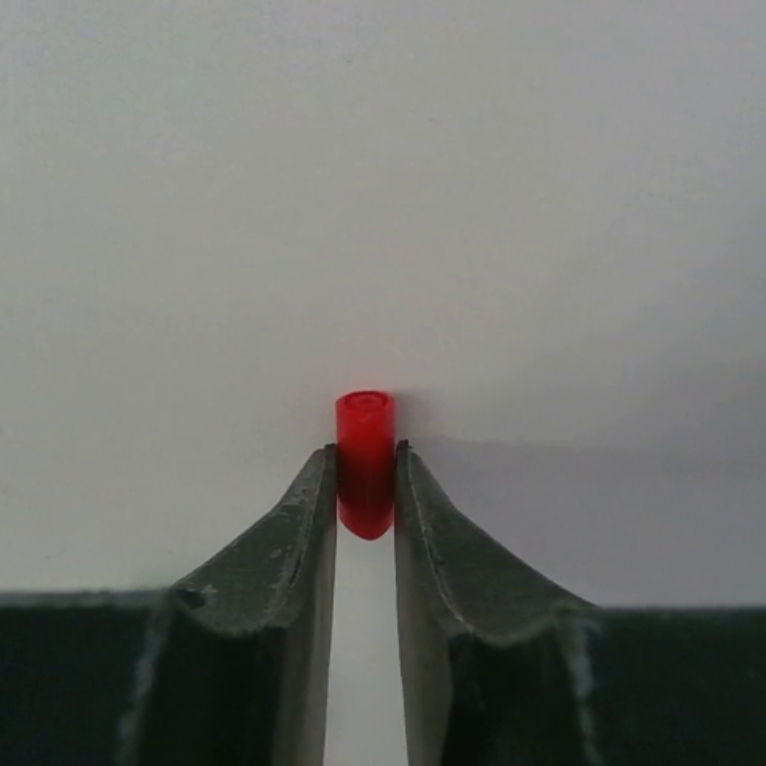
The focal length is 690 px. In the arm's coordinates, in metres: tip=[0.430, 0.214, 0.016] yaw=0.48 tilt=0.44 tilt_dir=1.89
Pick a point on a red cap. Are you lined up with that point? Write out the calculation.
Red cap: pixel (366, 407)
Going straight down, the gripper lands at: (365, 449)
Gap right in the picture ≈ -0.001 m
Gap up in the picture ≈ 0.014 m
Picture right, in the arm's axes = (cos(yaw), sin(yaw)) = (cos(0.48), sin(0.48)) = (0.887, 0.462)
Picture up, in the arm's axes = (-sin(yaw), cos(yaw)) = (-0.462, 0.887)
Move = gap right * picture right + gap up * picture up = -0.001 * (0.887, 0.462) + 0.014 * (-0.462, 0.887) = (-0.007, 0.012) m
Goal = tip + move = (0.430, 0.214) + (-0.007, 0.012) = (0.423, 0.226) m
Distance to move = sqrt((-0.007)^2 + 0.012^2) = 0.014 m
Lined up (within 0.02 m)? 0.014 < 0.02, so yes
